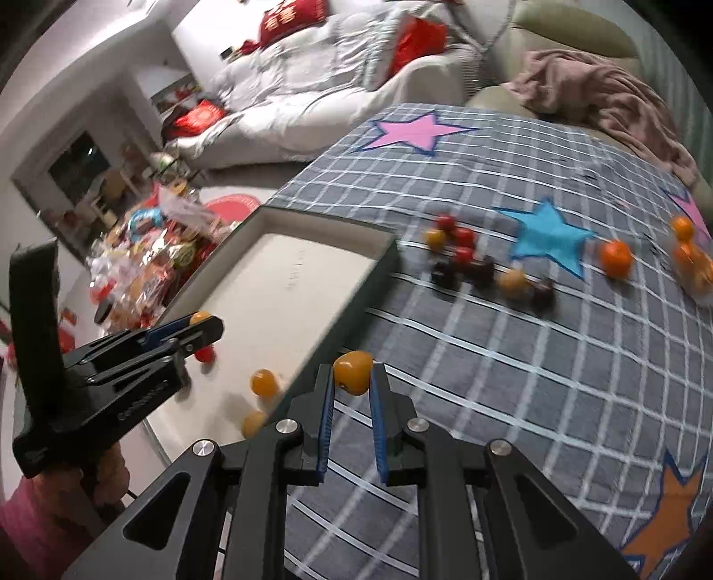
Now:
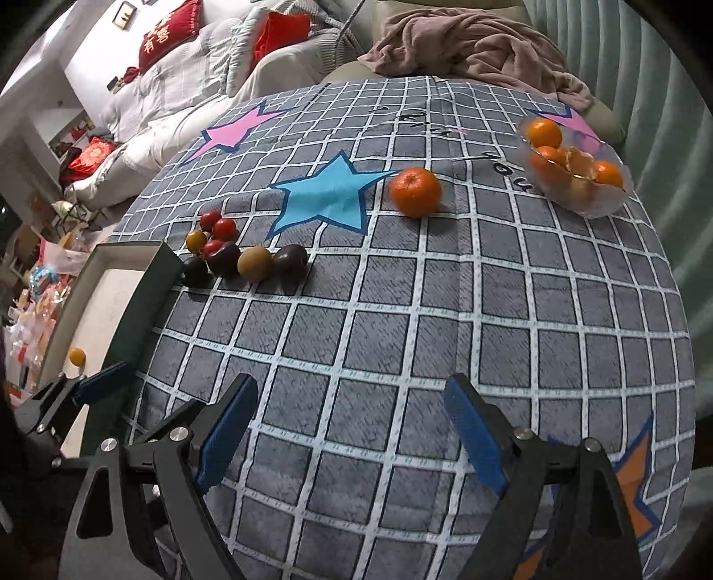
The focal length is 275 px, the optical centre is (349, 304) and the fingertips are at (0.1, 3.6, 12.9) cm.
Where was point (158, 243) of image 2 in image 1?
[387, 229]
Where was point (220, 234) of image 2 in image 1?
[465, 242]
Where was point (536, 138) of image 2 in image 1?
[680, 233]
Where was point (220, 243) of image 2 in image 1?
[473, 252]
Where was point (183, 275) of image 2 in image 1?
[439, 273]
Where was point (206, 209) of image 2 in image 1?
[432, 209]
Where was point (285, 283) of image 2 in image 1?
[534, 306]
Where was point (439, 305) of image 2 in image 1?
[630, 350]
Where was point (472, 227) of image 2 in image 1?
[642, 295]
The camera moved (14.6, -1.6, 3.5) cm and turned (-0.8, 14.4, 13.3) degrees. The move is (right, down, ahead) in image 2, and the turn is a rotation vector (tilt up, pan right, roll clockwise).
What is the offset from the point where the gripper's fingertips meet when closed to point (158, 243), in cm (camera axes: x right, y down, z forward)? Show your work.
In image 1: (387, 229)
Lens distortion: too large to triangulate
Estimated depth ≈ 21.0 cm
Right of the camera ≈ -18.1 cm
Down from the camera ≈ -5.8 cm
Offset = (right, down, depth) − fingertips = (-18.1, -5.8, 21.0) − (0.1, 3.6, 12.9) = (-18.2, -9.4, 8.1) cm
Between the fingers? no
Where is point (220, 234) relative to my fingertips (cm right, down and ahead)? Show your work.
In image 1: (465, 242)
Lens distortion: too large to triangulate
Estimated depth ≈ 22.5 cm
Right of the camera ≈ -11.7 cm
Down from the camera ≈ -6.4 cm
Offset = (right, down, depth) − fingertips = (-11.7, -6.4, 22.5) − (0.1, 3.6, 12.9) = (-11.8, -10.0, 9.6) cm
Between the fingers? no
